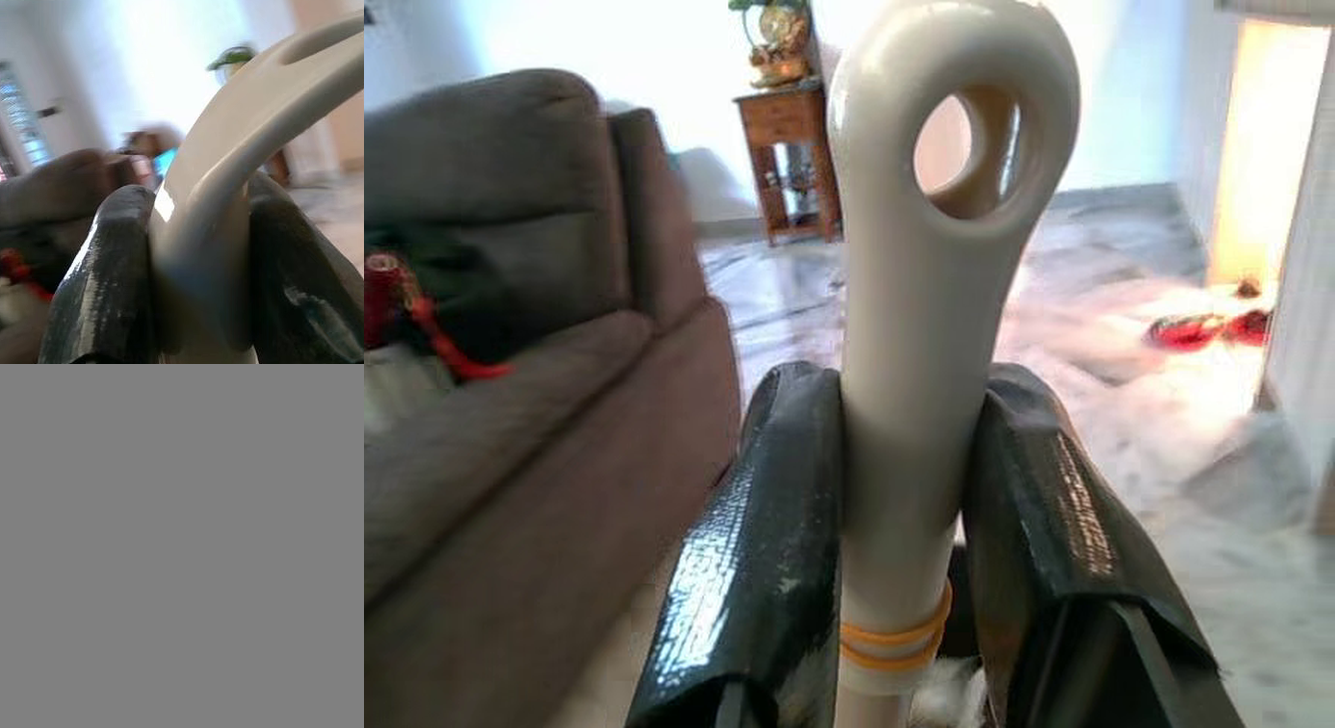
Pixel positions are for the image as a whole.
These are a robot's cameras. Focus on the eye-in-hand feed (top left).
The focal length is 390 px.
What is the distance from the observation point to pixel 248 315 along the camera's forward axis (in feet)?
0.23

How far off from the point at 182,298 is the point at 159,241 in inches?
0.42

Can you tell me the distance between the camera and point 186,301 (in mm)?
66

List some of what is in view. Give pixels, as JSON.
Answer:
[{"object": "broom handle", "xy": [232, 143]}]

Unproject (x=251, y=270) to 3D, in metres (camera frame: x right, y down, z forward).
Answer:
(0.012, 0.015, 0.067)

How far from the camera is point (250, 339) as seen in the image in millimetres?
71

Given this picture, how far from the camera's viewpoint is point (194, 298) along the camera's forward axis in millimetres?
66

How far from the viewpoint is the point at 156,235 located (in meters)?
0.07

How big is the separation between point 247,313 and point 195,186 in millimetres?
26

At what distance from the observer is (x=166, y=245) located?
64 millimetres

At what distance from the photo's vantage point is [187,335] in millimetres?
70

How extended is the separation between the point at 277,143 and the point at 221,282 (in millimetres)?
24

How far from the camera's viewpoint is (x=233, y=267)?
0.212 ft

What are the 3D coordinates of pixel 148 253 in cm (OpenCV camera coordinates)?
(-0.6, 1.2, 6.6)
